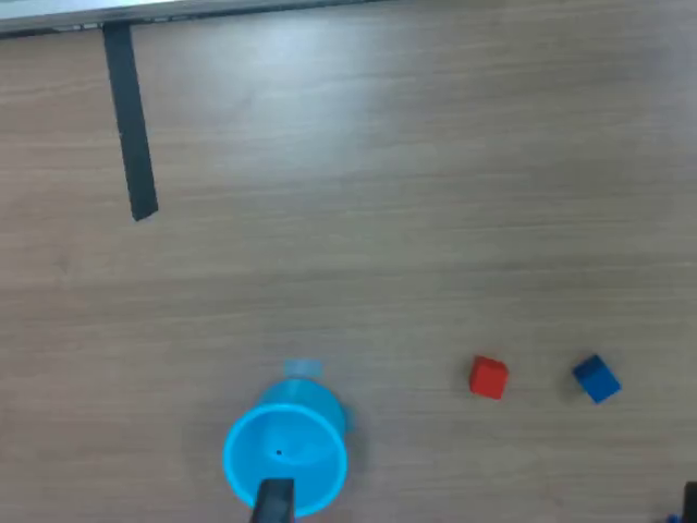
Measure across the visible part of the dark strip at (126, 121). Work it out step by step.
Actual size ≈ 2.3 cm
Edges: (116, 123), (143, 119)
Size in the image = sqrt((143 - 116)^2 + (123 - 119)^2) = 27 px
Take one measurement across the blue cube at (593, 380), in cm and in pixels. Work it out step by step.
Actual size ≈ 2.4 cm
Edges: (584, 388), (609, 370)
Size in the image = sqrt((609 - 584)^2 + (388 - 370)^2) = 31 px
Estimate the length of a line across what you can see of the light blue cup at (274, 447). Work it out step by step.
Actual size ≈ 9.6 cm
Edges: (224, 447), (344, 447)
Size in the image = 344 - 224 = 120 px
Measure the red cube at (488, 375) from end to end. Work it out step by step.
Actual size ≈ 3.1 cm
Edges: (483, 396), (493, 360)
Size in the image = sqrt((493 - 483)^2 + (396 - 360)^2) = 37 px
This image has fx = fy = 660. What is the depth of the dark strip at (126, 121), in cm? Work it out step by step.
Depth = focal length * actual size / size in the image = 660 * 2.3 / 27 = 56.2 cm
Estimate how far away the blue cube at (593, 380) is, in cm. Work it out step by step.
Depth = focal length * actual size / size in the image = 660 * 2.4 / 31 = 51.1 cm
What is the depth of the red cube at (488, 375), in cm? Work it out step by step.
Depth = focal length * actual size / size in the image = 660 * 3.1 / 37 = 55.3 cm
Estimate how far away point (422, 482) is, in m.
0.608
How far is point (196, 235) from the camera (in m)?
0.573
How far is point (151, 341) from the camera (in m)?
0.598
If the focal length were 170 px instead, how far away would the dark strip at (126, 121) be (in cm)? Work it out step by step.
Depth = focal length * actual size / size in the image = 170 * 2.3 / 27 = 14.5 cm
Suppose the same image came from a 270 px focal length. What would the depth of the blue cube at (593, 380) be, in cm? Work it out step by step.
Depth = focal length * actual size / size in the image = 270 * 2.4 / 31 = 20.9 cm
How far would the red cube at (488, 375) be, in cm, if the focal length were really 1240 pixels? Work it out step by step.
Depth = focal length * actual size / size in the image = 1240 * 3.1 / 37 = 103.9 cm
